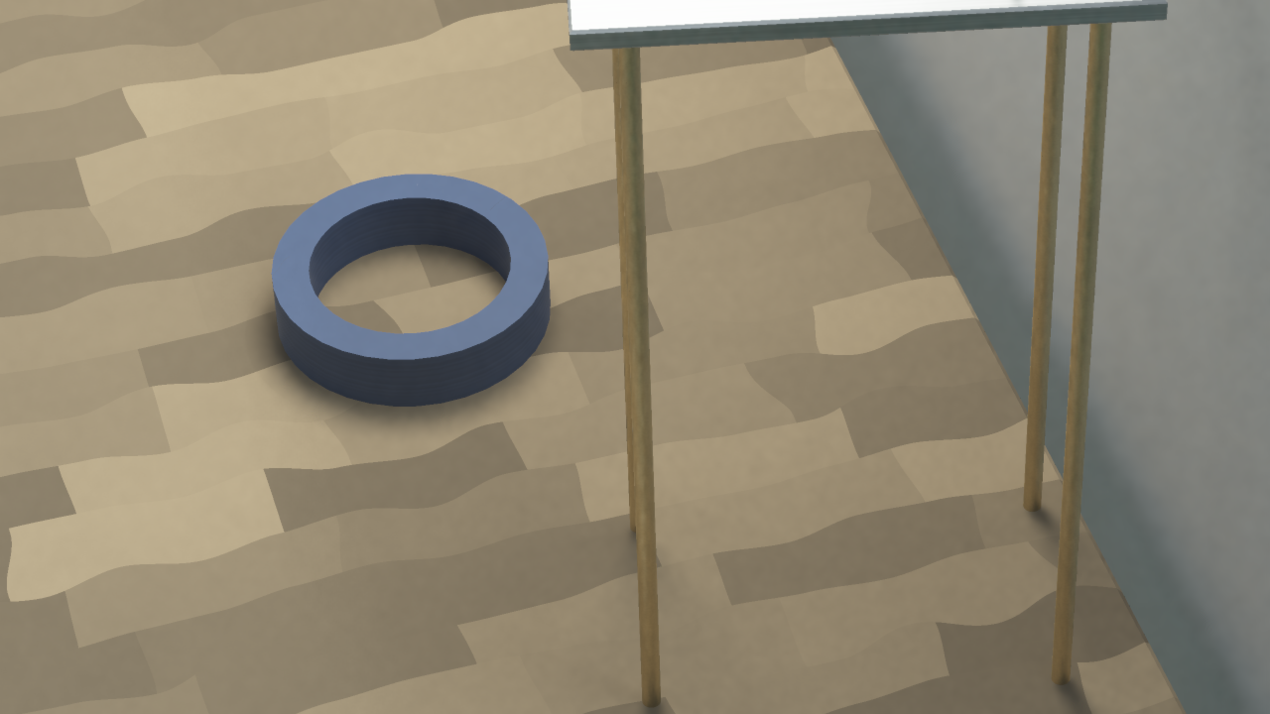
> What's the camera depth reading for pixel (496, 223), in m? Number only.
1.64
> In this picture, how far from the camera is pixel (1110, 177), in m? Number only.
1.52
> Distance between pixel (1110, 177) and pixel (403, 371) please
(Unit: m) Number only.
0.27
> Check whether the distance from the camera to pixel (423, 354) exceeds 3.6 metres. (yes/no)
no
